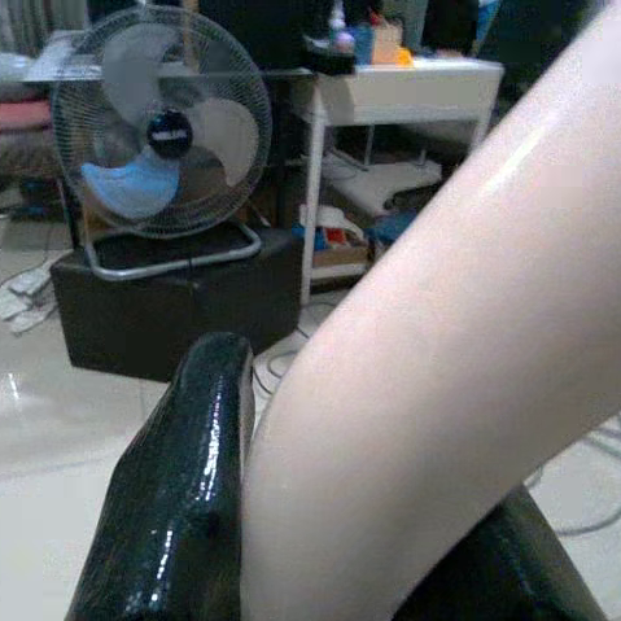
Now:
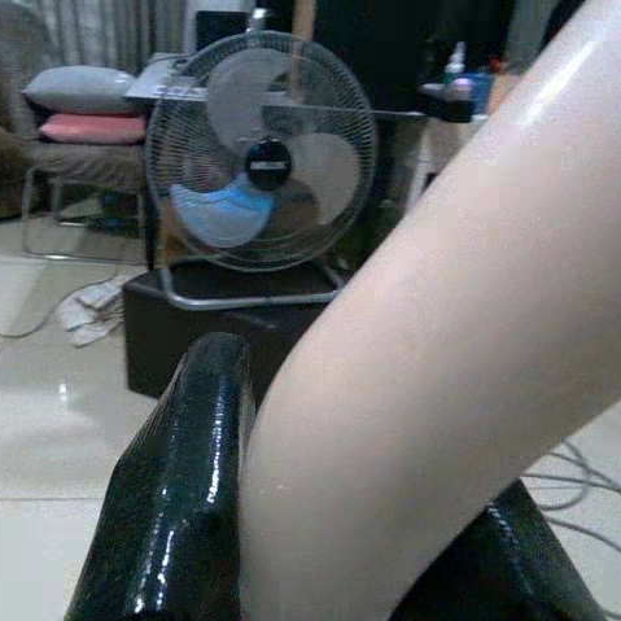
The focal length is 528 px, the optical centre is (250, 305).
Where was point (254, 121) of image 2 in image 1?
[151, 94]
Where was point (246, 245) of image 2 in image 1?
[162, 213]
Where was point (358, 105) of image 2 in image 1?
[247, 68]
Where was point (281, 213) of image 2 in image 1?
[190, 178]
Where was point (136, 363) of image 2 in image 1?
[76, 341]
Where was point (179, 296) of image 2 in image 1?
[106, 269]
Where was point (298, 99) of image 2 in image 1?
[194, 67]
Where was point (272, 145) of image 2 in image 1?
[172, 116]
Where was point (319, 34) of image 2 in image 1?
[203, 3]
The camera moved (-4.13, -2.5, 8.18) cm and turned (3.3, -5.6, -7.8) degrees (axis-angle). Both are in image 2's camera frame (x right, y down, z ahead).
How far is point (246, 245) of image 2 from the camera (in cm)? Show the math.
Match in image 1: (162, 213)
Lens distortion: small
Corrected for the turn = (162, 213) rotated by (-3.3, 5.6, 7.8) degrees = (226, 237)
Disparity in x = 226 − 246 = -20 px
Pixels from centre = 226 − 250 = -24 px
Depth = (focal length × move right − pixels from centre × move ahead) ÷ disparity = (528 × (-4.13) − (-24) × 8.18) ÷ (-20) = (-2180.64 − (-196.32)) ÷ (-20) = -1984.32 ÷ (-20) = 99.2 cm
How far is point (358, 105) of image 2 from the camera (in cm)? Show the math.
Match in image 1: (247, 68)
Lens distortion: small
Corrected for the turn = (247, 68) rotated by (-3.3, 5.6, 7.8) degrees = (328, 107)
Disparity in x = 328 − 358 = -30 px
Pixels from centre = 328 − 250 = 78 px
Depth = (focal length × move right − pixels from centre × move ahead) ÷ disparity = (528 × (-4.13) − 78 × 8.18) ÷ (-30) = (-2180.64 − 638.04) ÷ (-30) = -2818.68 ÷ (-30) = 94.0 cm
